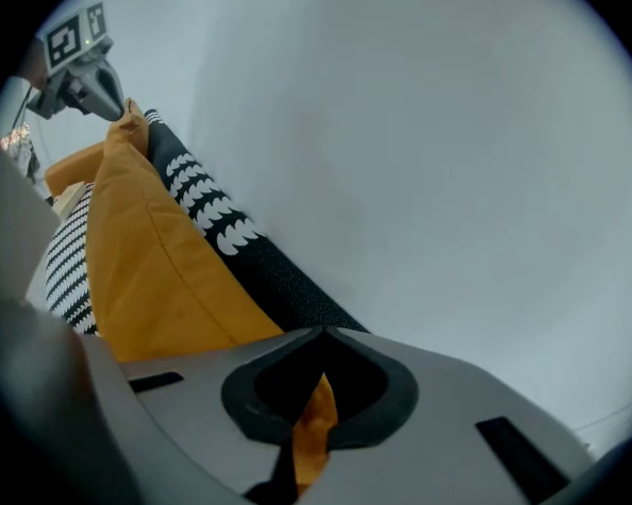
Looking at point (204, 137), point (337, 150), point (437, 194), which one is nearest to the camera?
point (437, 194)

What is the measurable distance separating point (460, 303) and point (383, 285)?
0.08 metres

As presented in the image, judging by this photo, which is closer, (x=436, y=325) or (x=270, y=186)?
(x=436, y=325)

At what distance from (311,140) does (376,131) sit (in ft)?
0.21

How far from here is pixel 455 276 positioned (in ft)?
0.37

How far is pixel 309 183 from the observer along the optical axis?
161 millimetres

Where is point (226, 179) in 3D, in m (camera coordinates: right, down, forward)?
(-0.155, -0.124, 0.242)

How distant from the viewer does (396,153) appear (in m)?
0.11

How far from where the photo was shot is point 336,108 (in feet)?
0.38

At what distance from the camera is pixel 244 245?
0.22m

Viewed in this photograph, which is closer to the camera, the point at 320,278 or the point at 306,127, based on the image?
the point at 306,127

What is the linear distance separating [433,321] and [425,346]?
1.66 inches

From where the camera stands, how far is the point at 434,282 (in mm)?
127

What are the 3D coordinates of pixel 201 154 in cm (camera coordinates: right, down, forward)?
(-24.0, -20.2, 26.5)

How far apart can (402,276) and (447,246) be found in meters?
0.05

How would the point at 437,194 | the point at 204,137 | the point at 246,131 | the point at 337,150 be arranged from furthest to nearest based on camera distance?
the point at 204,137 → the point at 246,131 → the point at 337,150 → the point at 437,194

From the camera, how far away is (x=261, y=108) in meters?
0.15

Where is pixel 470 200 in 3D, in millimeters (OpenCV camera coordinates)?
(117, -39, 89)

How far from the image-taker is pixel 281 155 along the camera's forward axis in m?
0.17

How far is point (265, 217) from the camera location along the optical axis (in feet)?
0.72

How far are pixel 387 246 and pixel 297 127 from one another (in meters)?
0.15

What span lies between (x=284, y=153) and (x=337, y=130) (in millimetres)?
67
